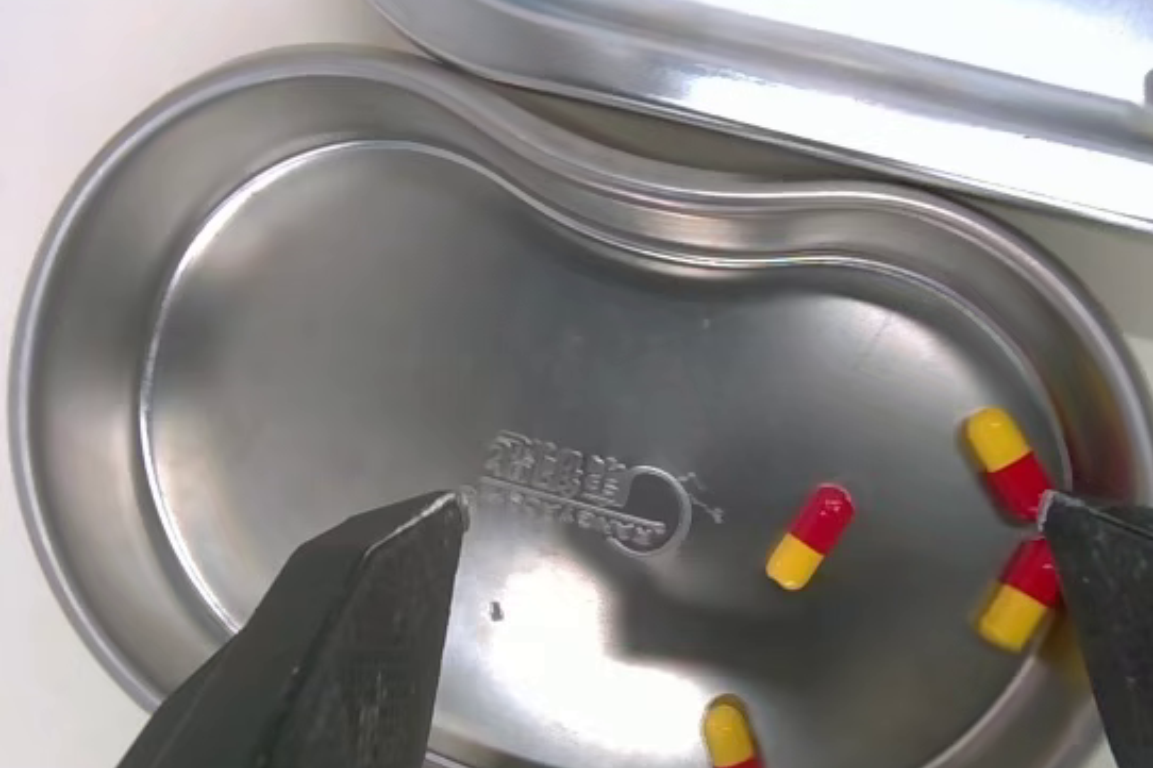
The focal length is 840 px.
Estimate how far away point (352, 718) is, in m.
0.07
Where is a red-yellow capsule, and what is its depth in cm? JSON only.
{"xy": [830, 507], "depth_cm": 13.7}
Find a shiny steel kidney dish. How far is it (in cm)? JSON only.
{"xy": [337, 288], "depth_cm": 15.1}
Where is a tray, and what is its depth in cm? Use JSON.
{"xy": [975, 60], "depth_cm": 14.0}
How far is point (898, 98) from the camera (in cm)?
12.1
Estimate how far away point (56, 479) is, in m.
0.14
